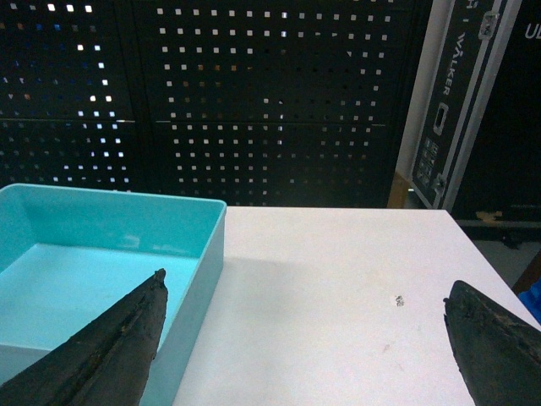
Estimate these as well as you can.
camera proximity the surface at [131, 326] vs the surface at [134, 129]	the surface at [131, 326]
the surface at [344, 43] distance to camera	28.4 inches
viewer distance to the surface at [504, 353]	3.0 inches
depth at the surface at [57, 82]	29.8 inches
